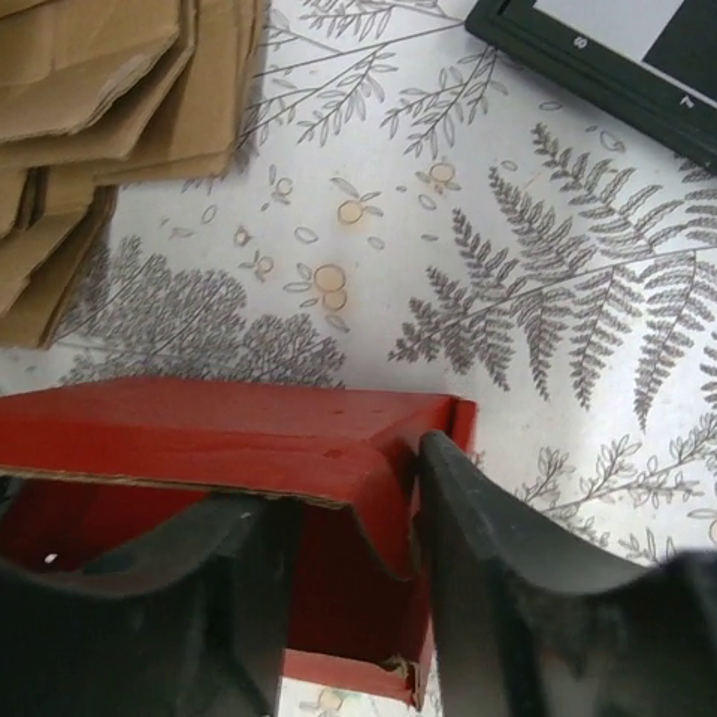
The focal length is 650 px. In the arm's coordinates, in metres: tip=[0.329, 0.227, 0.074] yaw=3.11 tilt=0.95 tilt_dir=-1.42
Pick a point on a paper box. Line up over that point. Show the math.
Paper box: pixel (126, 447)
Where the gripper would land: (359, 445)
Offset right in the picture: about -0.039 m
Offset up in the picture: about 0.001 m
Picture right, in the arm's axes = (cos(yaw), sin(yaw)) = (cos(3.11), sin(3.11)) = (-1.000, 0.032)
Picture up, in the arm's axes = (-sin(yaw), cos(yaw)) = (-0.032, -1.000)
Move = offset right * picture right + offset up * picture up = -0.039 * (-1.000, 0.032) + 0.001 * (-0.032, -1.000) = (0.039, -0.002) m
Target = tip + move = (0.329, 0.227) + (0.039, -0.002) = (0.368, 0.225) m
Distance to move = sqrt(0.039^2 + (-0.002)^2) = 0.039 m
Lined up to begin with (within 0.02 m)? 0.039 >= 0.02, so no
